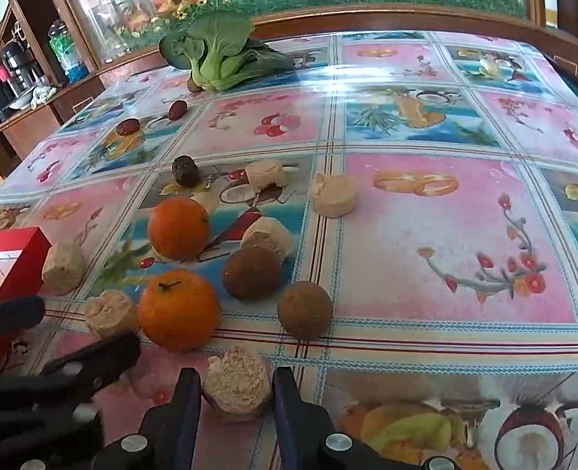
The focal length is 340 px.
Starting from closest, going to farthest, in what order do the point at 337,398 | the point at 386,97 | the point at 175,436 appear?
the point at 175,436 → the point at 337,398 → the point at 386,97

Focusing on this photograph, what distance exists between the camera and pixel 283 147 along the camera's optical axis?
0.839 feet

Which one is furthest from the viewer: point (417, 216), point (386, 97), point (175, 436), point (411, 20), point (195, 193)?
point (411, 20)

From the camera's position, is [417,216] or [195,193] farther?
[195,193]

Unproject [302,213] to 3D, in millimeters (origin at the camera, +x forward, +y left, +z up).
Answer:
(195, -8, 12)

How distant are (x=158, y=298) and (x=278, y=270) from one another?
2.08 inches

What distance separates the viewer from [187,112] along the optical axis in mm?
366

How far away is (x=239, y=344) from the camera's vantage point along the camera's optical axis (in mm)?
140

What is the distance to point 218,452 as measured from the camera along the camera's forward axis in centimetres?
10.6

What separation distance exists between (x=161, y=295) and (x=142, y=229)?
10.2 centimetres

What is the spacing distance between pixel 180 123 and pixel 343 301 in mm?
282

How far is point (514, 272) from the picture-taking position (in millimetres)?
144

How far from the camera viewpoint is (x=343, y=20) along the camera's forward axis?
102.7 centimetres

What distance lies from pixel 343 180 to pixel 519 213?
0.110 meters

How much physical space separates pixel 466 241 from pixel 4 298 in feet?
0.894

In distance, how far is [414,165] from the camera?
215mm

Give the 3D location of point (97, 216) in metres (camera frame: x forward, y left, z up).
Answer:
(0.242, 0.149, 0.019)

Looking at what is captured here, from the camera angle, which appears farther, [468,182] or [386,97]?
[386,97]

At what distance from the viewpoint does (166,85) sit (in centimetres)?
48.8

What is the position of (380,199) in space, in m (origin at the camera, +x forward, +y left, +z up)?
(0.194, -0.053, 0.021)

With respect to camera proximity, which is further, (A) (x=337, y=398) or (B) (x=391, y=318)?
(B) (x=391, y=318)

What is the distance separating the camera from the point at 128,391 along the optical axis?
0.423 feet

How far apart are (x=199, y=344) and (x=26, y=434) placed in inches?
3.19
